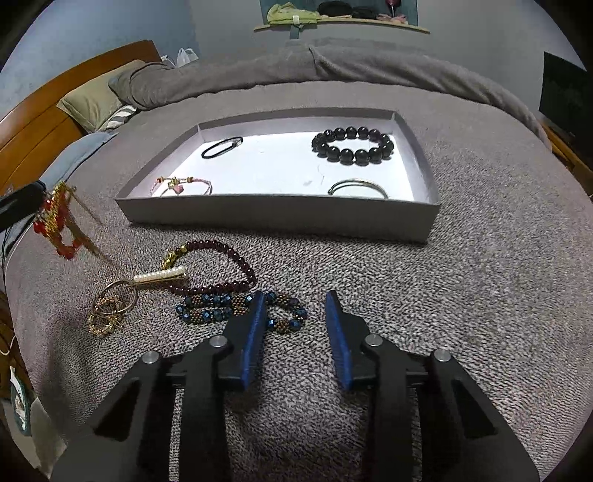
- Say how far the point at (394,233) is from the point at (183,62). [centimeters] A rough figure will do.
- It's about 234 cm.
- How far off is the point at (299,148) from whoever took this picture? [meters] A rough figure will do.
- 0.25 m from the camera.
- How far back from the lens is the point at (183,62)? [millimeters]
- The point at (183,62) sits about 1412 mm away.
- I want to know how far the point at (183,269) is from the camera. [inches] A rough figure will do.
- Maybe 6 in.
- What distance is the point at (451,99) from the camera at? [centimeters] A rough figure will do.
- It's about 39 cm away.
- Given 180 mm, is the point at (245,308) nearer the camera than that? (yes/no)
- Yes.
